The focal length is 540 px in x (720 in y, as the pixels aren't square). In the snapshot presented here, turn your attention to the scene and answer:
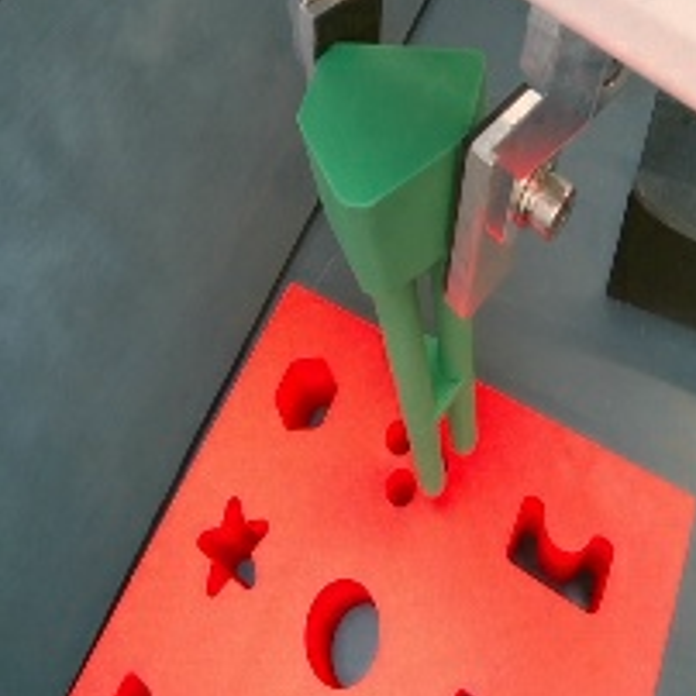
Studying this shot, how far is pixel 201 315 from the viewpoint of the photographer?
361 millimetres

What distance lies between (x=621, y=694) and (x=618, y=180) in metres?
0.254

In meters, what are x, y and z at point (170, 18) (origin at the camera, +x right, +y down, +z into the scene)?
(-0.119, -0.165, 0.357)

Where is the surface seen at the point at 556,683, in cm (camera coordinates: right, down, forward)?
(8.6, 10.4, 22.2)

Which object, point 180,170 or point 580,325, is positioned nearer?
point 580,325

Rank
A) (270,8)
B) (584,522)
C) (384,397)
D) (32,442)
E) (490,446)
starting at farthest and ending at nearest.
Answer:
(270,8)
(32,442)
(384,397)
(490,446)
(584,522)

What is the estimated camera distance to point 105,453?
1.084ft

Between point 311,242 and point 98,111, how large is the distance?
0.505 feet

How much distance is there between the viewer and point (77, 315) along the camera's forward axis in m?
0.326

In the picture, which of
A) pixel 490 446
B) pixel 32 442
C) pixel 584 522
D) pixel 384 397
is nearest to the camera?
pixel 584 522

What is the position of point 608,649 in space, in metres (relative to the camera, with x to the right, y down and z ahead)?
(0.108, 0.094, 0.222)

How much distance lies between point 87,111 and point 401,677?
0.299 m

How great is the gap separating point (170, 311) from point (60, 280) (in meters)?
0.064

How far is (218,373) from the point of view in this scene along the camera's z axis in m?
0.366

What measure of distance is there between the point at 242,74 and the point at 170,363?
0.161 meters

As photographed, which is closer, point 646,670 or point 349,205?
point 349,205

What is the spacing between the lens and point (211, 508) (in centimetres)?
28.8

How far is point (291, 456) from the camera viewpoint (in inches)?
11.35

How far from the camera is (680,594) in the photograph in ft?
0.872

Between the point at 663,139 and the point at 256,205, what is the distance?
27.7 centimetres

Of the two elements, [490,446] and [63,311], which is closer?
[490,446]

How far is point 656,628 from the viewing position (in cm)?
22.0

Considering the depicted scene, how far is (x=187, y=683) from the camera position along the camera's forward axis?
258mm
